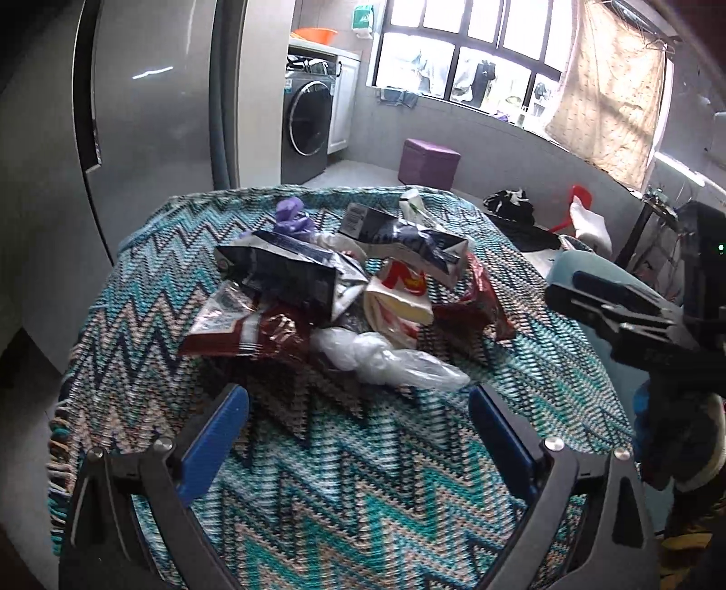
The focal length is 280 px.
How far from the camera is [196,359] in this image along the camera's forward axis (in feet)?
0.65

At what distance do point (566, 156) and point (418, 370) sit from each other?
7.572 ft

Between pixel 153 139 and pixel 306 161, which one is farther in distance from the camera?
pixel 306 161

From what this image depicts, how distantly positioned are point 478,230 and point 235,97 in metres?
0.98

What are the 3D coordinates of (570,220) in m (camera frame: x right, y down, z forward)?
(1.533, -0.623, 1.525)

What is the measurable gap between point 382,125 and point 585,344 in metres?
2.20

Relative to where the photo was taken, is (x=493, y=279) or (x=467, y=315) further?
(x=493, y=279)

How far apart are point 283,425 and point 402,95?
7.468 ft

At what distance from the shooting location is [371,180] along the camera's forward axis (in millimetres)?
1854

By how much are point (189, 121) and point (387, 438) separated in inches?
41.84

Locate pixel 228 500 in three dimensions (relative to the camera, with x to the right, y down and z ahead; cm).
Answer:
(-8.2, 12.3, 13.1)

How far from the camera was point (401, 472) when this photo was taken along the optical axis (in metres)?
0.16

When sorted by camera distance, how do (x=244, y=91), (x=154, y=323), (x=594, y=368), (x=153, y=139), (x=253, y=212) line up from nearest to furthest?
(x=154, y=323) < (x=594, y=368) < (x=253, y=212) < (x=153, y=139) < (x=244, y=91)

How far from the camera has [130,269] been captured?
0.832 ft

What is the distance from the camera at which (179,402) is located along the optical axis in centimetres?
17.0

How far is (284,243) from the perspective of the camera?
0.795 ft

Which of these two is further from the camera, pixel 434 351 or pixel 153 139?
pixel 153 139

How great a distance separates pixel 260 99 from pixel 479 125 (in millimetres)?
1578

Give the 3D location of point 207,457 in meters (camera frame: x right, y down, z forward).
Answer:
(-0.050, 0.050, 0.072)

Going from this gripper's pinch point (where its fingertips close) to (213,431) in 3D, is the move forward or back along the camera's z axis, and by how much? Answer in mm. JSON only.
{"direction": "back", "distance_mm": 52}

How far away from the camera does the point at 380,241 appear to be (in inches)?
10.36

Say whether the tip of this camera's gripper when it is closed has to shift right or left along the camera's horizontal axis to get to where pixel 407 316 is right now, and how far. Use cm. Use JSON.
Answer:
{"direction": "right", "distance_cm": 3.9}

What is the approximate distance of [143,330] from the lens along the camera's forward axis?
8.02 inches

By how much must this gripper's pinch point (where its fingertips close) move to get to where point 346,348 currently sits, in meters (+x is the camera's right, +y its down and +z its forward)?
(-0.008, -0.007, 0.055)

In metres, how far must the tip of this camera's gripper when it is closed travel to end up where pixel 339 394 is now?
0.08

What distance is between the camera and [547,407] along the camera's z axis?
20.7 centimetres

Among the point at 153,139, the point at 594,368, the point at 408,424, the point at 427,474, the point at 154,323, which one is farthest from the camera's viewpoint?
the point at 153,139
